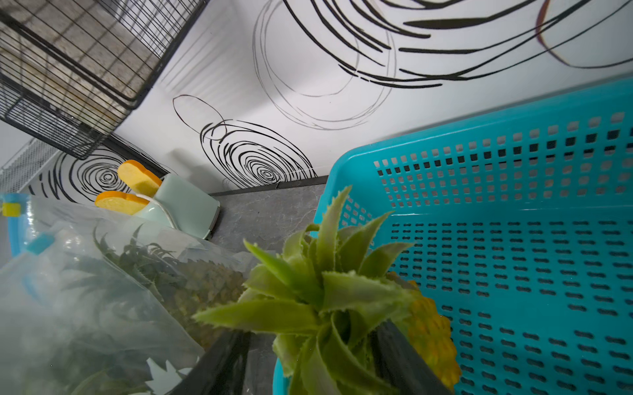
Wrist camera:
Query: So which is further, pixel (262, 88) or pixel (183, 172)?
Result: pixel (183, 172)
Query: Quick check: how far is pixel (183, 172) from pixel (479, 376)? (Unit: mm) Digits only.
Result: 832
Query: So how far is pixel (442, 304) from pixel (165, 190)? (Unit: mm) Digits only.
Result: 578
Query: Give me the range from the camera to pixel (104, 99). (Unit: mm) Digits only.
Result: 174
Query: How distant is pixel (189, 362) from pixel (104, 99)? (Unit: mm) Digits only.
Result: 241
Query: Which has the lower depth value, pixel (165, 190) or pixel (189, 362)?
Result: pixel (189, 362)
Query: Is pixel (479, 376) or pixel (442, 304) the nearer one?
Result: pixel (479, 376)
